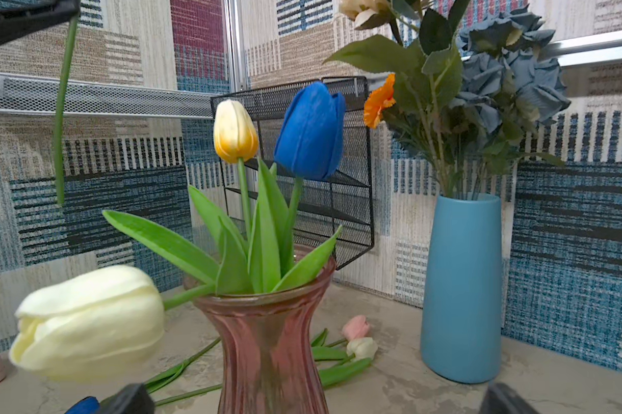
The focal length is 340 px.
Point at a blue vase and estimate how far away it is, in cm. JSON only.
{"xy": [462, 293], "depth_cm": 40.9}
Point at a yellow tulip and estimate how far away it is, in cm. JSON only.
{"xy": [234, 133], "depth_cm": 25.7}
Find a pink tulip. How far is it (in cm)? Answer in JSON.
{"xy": [357, 326], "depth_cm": 50.9}
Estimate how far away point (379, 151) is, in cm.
67.8
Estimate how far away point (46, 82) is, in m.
0.572
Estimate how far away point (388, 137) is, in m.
0.659
